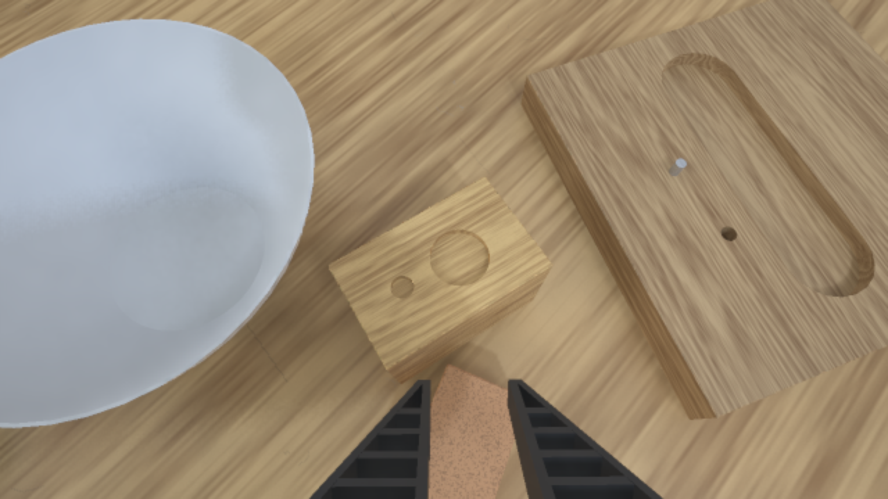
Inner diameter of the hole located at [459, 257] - 25 millimetres
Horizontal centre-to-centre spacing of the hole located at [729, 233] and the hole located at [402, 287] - 156 millimetres
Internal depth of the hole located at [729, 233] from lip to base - 8 millimetres
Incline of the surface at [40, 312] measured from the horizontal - 55 degrees
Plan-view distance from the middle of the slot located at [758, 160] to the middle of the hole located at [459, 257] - 165 millimetres
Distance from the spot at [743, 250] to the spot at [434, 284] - 148 millimetres
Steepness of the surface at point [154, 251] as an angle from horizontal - 0 degrees
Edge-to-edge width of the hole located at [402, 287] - 9 millimetres
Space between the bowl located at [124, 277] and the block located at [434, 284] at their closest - 14 millimetres
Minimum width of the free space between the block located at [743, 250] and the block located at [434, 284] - 44 millimetres
